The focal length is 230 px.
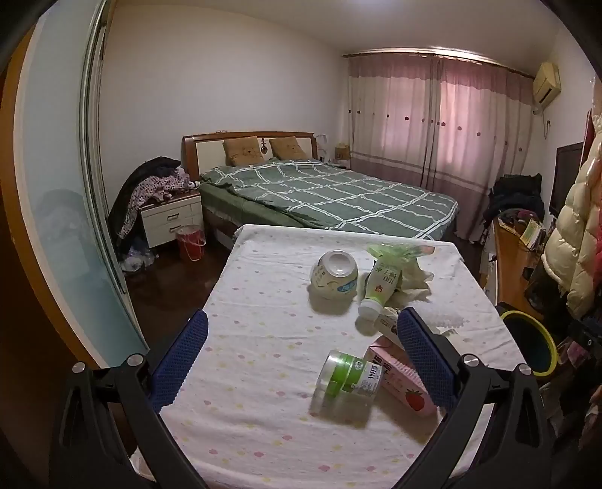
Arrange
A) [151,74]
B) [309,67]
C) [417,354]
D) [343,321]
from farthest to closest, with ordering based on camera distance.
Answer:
[309,67], [151,74], [343,321], [417,354]

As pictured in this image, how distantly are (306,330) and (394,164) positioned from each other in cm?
330.6

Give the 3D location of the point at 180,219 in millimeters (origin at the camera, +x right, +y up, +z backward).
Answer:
(-1048, 246, -1845)

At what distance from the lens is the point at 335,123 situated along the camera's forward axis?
3.39 metres

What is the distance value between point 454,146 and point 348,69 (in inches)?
83.52

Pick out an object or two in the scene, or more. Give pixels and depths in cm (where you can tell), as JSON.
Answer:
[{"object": "overturned cup", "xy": [334, 275], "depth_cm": 38.1}, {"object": "bed", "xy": [320, 188], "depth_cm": 192.2}, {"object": "tipped white bottle", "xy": [378, 288], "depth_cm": 36.5}, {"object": "green-lidded clear jar", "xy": [348, 378]}, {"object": "pink strawberry carton", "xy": [405, 382], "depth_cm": 21.7}, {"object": "red bucket", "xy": [190, 241], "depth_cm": 178.6}]

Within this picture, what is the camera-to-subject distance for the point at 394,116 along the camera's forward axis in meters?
2.77

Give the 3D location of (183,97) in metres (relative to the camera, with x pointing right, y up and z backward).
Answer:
(-1.167, 1.517, -1.754)

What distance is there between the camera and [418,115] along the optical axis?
2525 millimetres

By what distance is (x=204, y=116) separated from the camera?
2.01 m

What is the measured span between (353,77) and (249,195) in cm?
298.2

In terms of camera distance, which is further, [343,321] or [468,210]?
[468,210]

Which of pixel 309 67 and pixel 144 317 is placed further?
pixel 309 67

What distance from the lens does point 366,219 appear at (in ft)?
4.21

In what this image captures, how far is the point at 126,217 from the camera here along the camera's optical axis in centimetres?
156.0

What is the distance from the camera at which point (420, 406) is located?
0.20 meters

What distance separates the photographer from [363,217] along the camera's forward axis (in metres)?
1.31

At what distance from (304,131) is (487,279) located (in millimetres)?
2905
